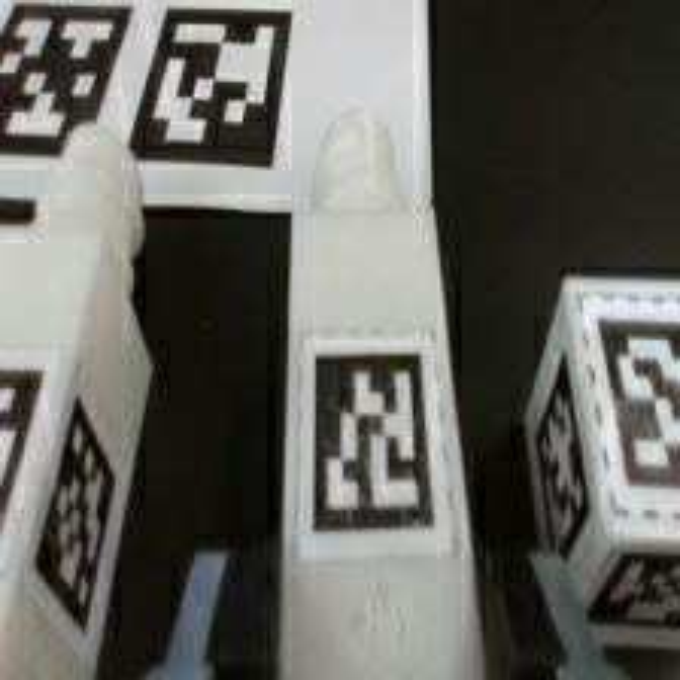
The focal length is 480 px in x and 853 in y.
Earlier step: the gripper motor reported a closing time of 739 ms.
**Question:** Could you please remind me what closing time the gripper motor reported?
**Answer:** 739 ms

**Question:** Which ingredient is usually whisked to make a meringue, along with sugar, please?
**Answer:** Egg whites

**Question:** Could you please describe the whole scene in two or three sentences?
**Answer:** Several white blocks with black-and-white square markers stuck on them stand on a dark surface. Two of them have rounded, ridged pegs at their far ends, and a white sheet with more printed markers lies at the upper left. Parts of what looks like a gripper show along the bottom edge.

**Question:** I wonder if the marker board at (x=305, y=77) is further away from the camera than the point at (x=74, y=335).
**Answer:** Yep.

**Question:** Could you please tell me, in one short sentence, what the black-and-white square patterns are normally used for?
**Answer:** They normally help a camera identify objects and work out their position and orientation.

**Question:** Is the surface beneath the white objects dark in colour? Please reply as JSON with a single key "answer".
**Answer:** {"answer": "yes"}

